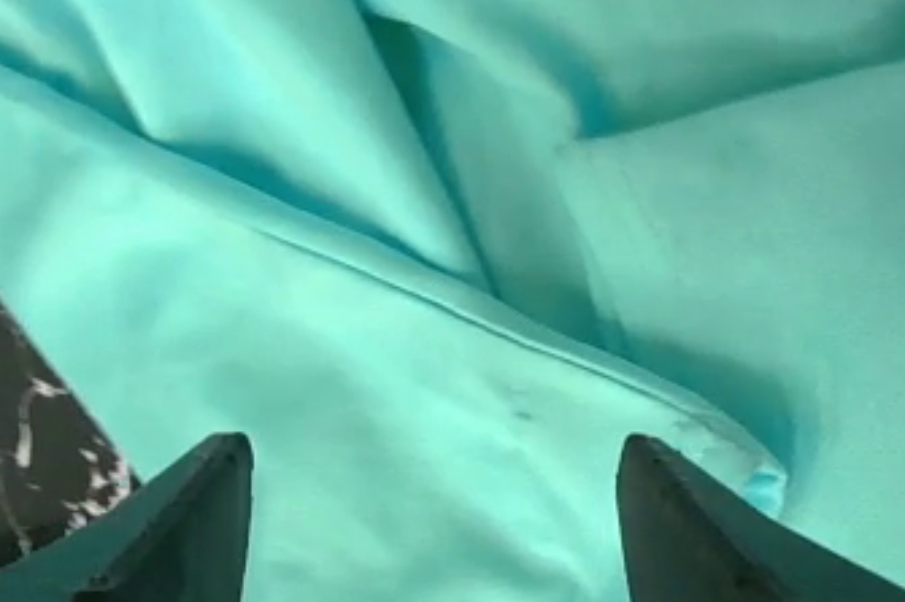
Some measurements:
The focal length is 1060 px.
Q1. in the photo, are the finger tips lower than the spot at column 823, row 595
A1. No.

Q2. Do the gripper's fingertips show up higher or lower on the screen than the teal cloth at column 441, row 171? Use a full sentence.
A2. In the picture, the gripper's fingertips appear lower than the teal cloth at column 441, row 171.

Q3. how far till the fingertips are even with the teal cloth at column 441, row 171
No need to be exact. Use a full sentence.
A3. Along the tool axis, the teal cloth at column 441, row 171 sits beyond the tool tip by 3 inches.

